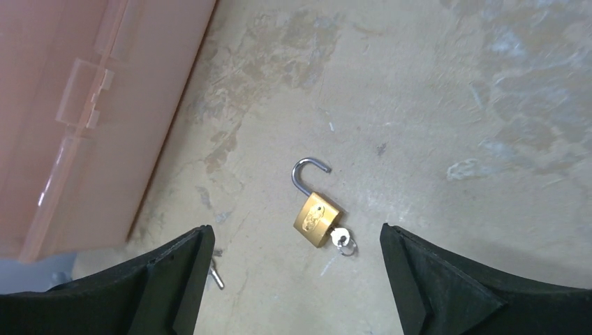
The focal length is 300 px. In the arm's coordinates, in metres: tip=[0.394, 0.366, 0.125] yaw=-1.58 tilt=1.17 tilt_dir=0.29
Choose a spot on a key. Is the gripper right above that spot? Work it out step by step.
Key: at (220, 284)
Where the gripper would land: (378, 234)
Gap right in the picture ≈ -0.175 m
Gap up in the picture ≈ -0.046 m
Picture right, in the arm's axes = (cos(yaw), sin(yaw)) = (cos(-1.58), sin(-1.58)) = (-0.009, -1.000)
Picture up, in the arm's axes = (-sin(yaw), cos(yaw)) = (1.000, -0.009)
Move = gap right × picture right + gap up × picture up = -0.175 × (-0.009, -1.000) + (-0.046) × (1.000, -0.009) = (-0.044, 0.175) m
New position = tip + move = (0.394, 0.366) + (-0.044, 0.175) = (0.350, 0.541) m
Length of the move = √((-0.044)² + 0.175²) = 0.180 m
Lined up (within 0.02 m)? 0.180 ≥ 0.02, so no
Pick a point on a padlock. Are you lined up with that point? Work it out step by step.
Padlock: at (317, 219)
Where the gripper would land: (378, 234)
Gap right in the picture ≈ -0.047 m
Gap up in the picture ≈ 0.014 m
Picture right, in the arm's axes = (cos(yaw), sin(yaw)) = (cos(-1.58), sin(-1.58)) = (-0.009, -1.000)
Picture up, in the arm's axes = (-sin(yaw), cos(yaw)) = (1.000, -0.009)
Move = gap right × picture right + gap up × picture up = -0.047 × (-0.009, -1.000) + 0.014 × (1.000, -0.009) = (0.014, 0.047) m
New position = tip + move = (0.394, 0.366) + (0.014, 0.047) = (0.408, 0.413) m
Length of the move = √(0.014² + 0.047²) = 0.049 m
Lined up (within 0.02 m)? 0.049 ≥ 0.02, so no
